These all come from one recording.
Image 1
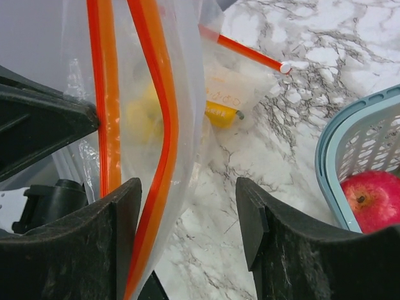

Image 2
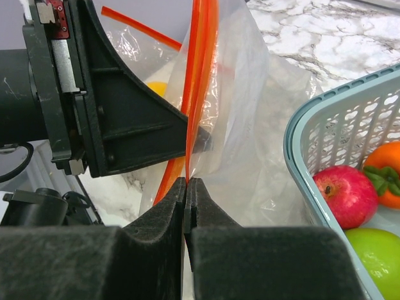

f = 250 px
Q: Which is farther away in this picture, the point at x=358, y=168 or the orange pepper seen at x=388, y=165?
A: the point at x=358, y=168
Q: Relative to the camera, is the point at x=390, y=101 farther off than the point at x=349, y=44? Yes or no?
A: no
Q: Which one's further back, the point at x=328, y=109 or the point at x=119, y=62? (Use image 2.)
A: the point at x=328, y=109
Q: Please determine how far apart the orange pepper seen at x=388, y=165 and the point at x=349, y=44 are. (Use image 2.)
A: approx. 0.319m
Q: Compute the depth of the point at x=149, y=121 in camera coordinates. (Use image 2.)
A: approx. 0.165m
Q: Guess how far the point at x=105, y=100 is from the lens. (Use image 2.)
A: approx. 0.151m
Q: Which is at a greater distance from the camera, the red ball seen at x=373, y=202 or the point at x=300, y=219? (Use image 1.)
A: the red ball seen at x=373, y=202
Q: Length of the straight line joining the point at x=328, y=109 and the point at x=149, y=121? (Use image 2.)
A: approx. 0.180m
